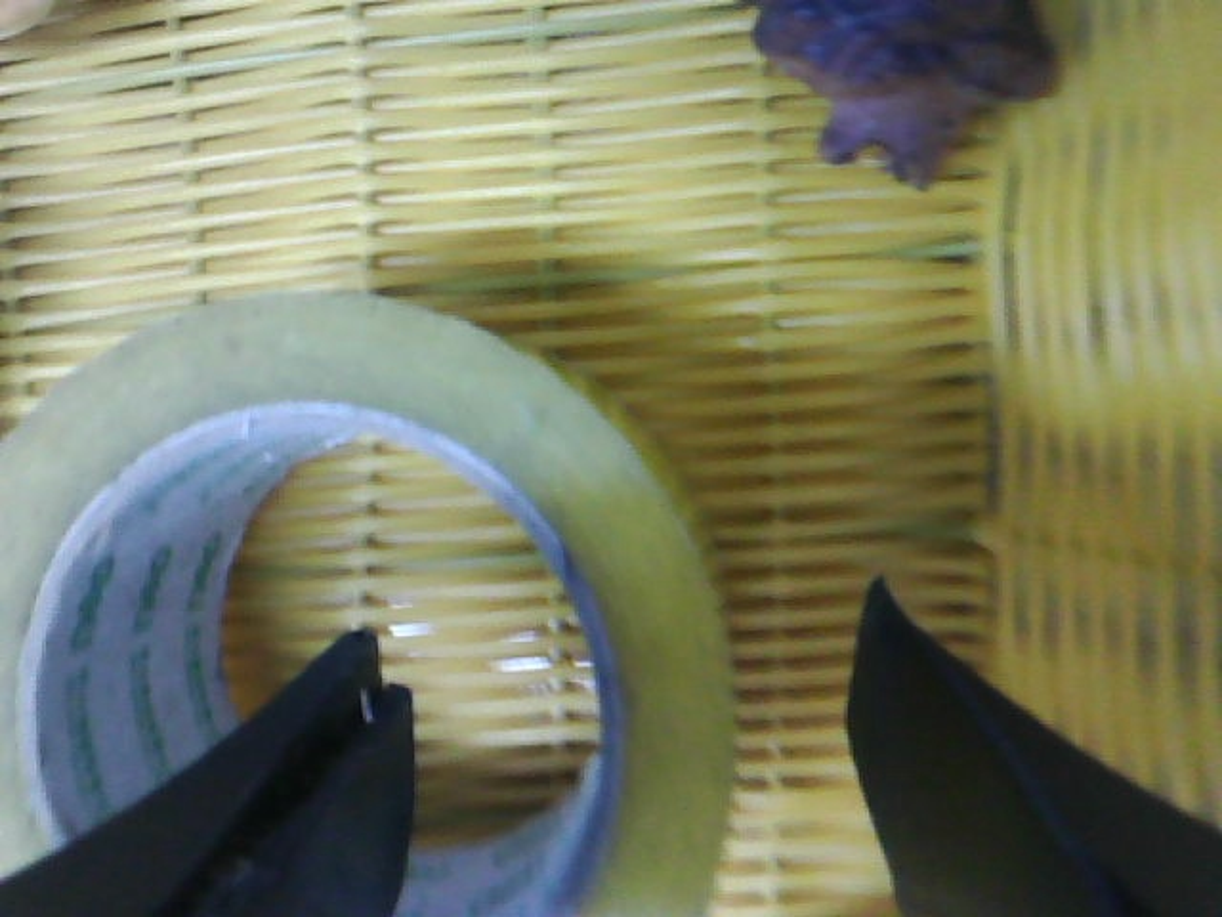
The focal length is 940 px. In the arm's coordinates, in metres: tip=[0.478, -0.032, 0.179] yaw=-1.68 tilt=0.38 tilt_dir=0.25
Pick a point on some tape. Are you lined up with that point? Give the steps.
Tape: at (138, 472)
Going straight down, the gripper lands at: (629, 693)
Error right in the image ≈ -0.063 m
Error up in the image ≈ 0.028 m
Image right, in the arm's axes = (cos(yaw), sin(yaw)) = (cos(-1.68), sin(-1.68)) = (-0.109, -0.994)
Image up, in the arm's axes = (-sin(yaw), cos(yaw)) = (0.994, -0.109)
Move = error right * image right + error up * image up = -0.063 * (-0.109, -0.994) + 0.028 * (0.994, -0.109) = (0.035, 0.060) m
New position = tip + move = (0.478, -0.032) + (0.035, 0.060) = (0.513, 0.028) m
Length of the move = sqrt(0.035^2 + 0.060^2) = 0.069 m
Lined up (within 0.02 m)? 0.069 >= 0.02, so no
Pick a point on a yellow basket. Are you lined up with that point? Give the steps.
Yellow basket: at (948, 390)
Going straight down, the gripper lands at: (629, 693)
Error right in the image ≈ 0.048 m
Error up in the image ≈ 0.038 m
Image right, in the arm's axes = (cos(yaw), sin(yaw)) = (cos(-1.68), sin(-1.68)) = (-0.109, -0.994)
Image up, in the arm's axes = (-sin(yaw), cos(yaw)) = (0.994, -0.109)
Move = error right * image right + error up * image up = 0.048 * (-0.109, -0.994) + 0.038 * (0.994, -0.109) = (0.033, -0.052) m
New position = tip + move = (0.478, -0.032) + (0.033, -0.052) = (0.511, -0.084) m
Length of the move = sqrt(0.033^2 + (-0.052)^2) = 0.062 m
Lined up (within 0.02 m)? 0.062 >= 0.02, so no
